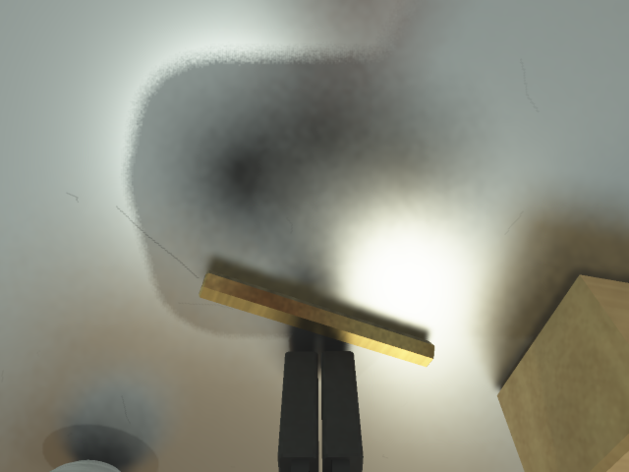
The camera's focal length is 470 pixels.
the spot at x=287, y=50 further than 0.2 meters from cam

Nope.

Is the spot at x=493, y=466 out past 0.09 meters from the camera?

Yep.

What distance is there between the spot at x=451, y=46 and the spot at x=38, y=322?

0.125 meters.

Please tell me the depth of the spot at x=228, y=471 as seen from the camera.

0.173 meters.

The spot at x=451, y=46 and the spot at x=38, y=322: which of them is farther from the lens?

The spot at x=38, y=322.

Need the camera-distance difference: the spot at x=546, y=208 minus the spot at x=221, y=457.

-0.061 meters.

